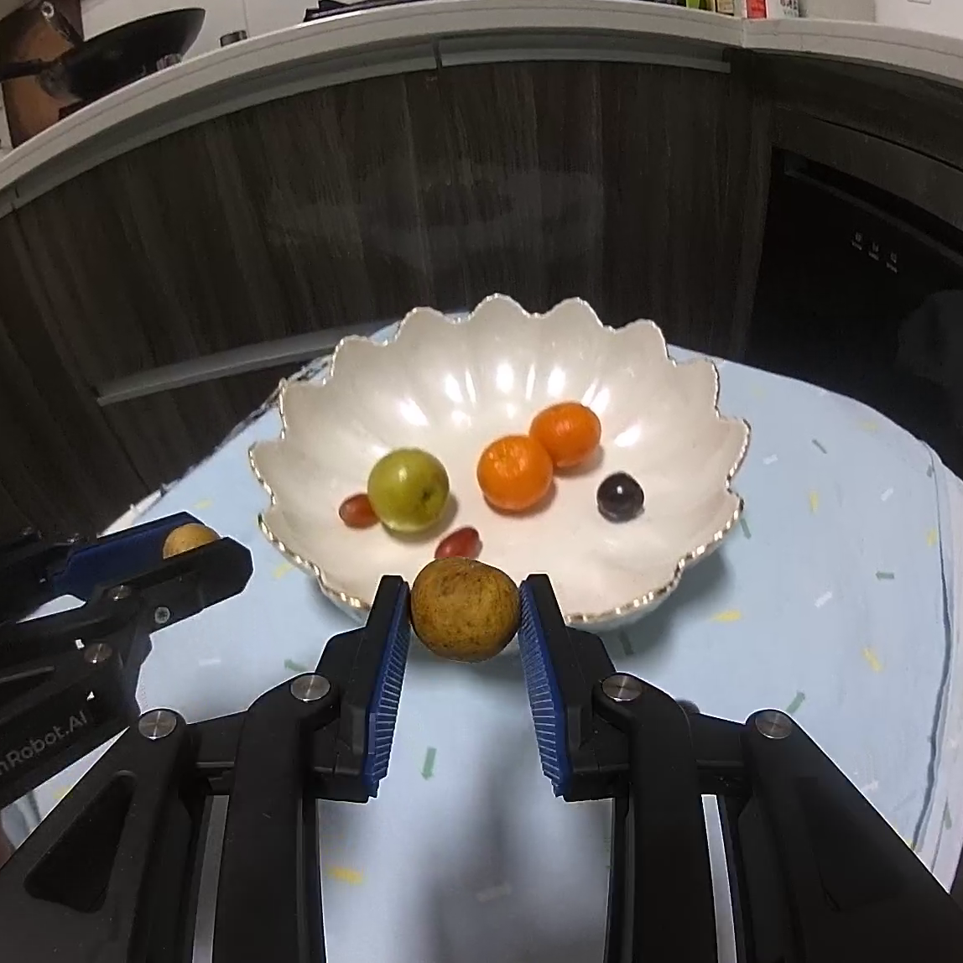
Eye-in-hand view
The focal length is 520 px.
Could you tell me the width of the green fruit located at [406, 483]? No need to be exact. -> It's about 5 centimetres across.
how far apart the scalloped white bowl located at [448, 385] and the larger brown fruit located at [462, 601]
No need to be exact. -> It comes to 30 centimetres.
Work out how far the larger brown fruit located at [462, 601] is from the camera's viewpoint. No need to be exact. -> Roughly 11 centimetres from the viewpoint.
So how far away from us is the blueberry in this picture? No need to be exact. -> Roughly 29 centimetres from the viewpoint.
